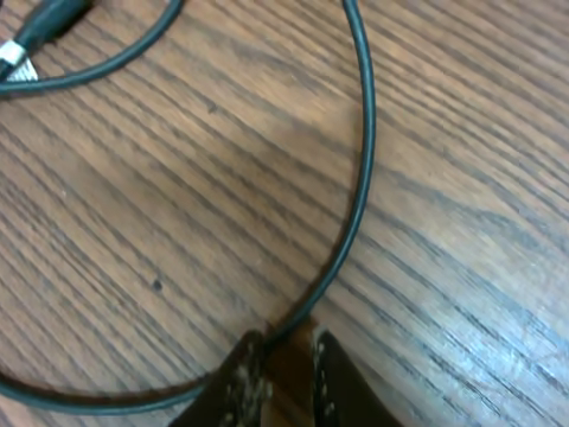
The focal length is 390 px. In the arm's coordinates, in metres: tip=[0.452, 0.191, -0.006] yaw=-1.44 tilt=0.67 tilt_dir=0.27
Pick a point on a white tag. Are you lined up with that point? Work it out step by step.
White tag: at (19, 57)
Going straight down, the gripper lands at: (290, 348)
Gap right in the picture ≈ -0.088 m
Gap up in the picture ≈ 0.086 m
Picture right, in the arm's axes = (cos(yaw), sin(yaw)) = (cos(-1.44), sin(-1.44)) = (0.130, -0.991)
Picture up, in the arm's axes = (-sin(yaw), cos(yaw)) = (0.991, 0.130)
Move = gap right × picture right + gap up × picture up = -0.088 × (0.130, -0.991) + 0.086 × (0.991, 0.130) = (0.074, 0.098) m
Goal = tip + move = (0.452, 0.191) + (0.074, 0.098) = (0.526, 0.289) m
Length of the move = √(0.074² + 0.098²) = 0.123 m
Lined up (within 0.02 m)? 0.123 ≥ 0.02, so no
